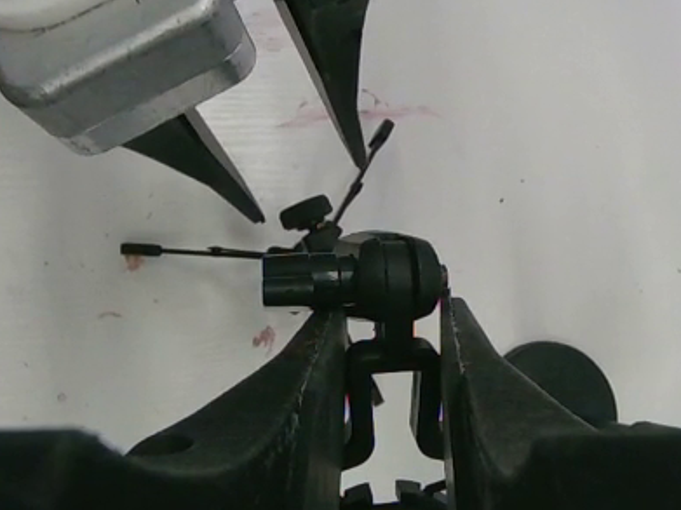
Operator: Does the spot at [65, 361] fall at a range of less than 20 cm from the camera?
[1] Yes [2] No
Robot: [2] No
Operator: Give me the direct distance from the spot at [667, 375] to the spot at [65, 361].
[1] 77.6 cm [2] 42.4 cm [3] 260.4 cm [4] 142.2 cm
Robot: [2] 42.4 cm
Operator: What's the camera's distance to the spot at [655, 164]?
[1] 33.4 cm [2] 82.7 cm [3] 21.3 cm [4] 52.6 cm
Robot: [4] 52.6 cm
